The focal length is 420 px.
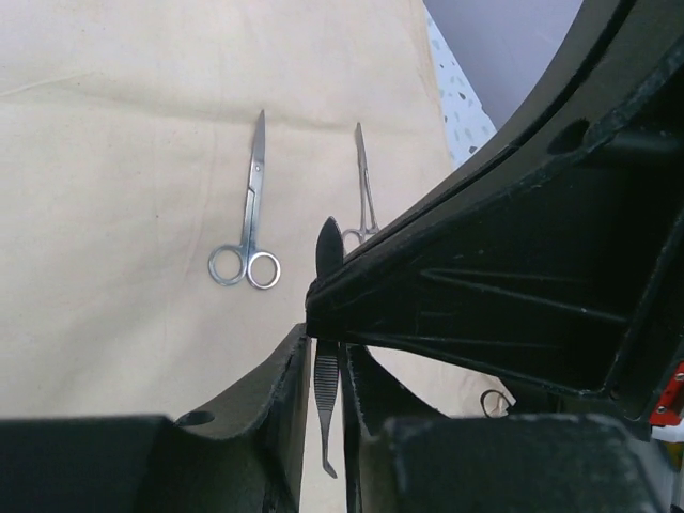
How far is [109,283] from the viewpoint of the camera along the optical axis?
242mm

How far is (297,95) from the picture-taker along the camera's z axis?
34.3 centimetres

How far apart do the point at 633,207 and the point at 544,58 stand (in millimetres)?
488

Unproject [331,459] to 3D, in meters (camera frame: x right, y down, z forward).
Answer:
(-0.013, 0.153, 0.319)

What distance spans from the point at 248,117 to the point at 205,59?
48 millimetres

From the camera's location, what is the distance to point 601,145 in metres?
0.080

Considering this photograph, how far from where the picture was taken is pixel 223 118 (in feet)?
0.987

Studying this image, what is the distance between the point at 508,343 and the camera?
110mm

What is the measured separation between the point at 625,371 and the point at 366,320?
64 mm

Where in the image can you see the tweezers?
(326, 401)

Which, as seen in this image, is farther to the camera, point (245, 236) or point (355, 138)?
point (355, 138)

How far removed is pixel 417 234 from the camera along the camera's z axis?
3.96 inches

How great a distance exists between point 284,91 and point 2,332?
0.248m

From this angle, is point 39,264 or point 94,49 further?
point 94,49

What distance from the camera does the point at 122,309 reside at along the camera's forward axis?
0.802ft

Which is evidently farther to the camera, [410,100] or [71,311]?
[410,100]

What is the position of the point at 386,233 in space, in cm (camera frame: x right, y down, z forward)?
(1.0, -0.7, 11.5)

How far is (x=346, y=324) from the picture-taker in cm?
11.5
